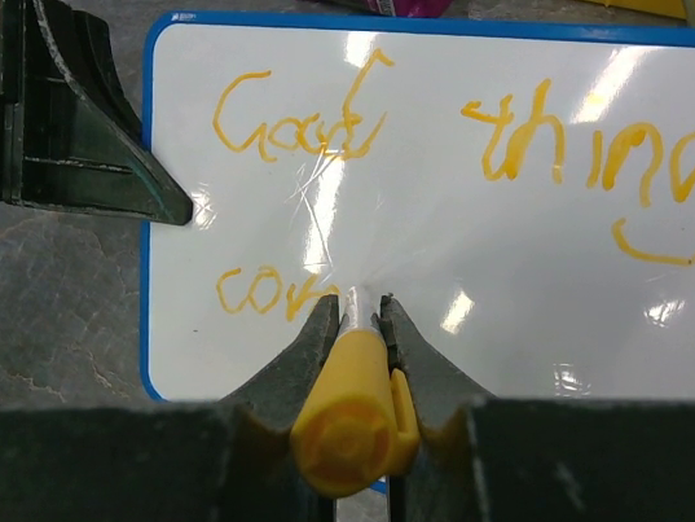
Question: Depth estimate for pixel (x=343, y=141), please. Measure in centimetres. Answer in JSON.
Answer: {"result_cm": 21.5}

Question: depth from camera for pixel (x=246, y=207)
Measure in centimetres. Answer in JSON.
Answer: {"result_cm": 24.5}

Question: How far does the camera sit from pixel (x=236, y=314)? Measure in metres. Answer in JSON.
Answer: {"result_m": 0.262}

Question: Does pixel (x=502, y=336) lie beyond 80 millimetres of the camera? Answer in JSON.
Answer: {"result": true}

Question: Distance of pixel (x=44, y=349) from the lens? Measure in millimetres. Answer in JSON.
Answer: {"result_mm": 371}

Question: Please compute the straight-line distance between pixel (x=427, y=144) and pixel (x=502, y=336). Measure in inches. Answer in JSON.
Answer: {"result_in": 3.2}

